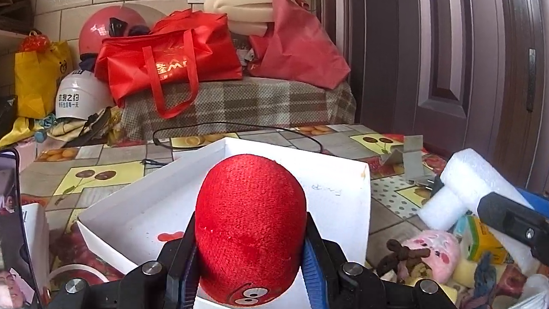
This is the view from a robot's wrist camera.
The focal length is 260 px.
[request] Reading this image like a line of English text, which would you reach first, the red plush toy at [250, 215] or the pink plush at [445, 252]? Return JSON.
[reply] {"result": "the red plush toy"}
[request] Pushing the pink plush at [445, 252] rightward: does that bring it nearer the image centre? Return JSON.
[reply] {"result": "no"}
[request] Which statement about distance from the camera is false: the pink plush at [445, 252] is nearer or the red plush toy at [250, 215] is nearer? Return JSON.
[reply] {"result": "the pink plush is nearer"}
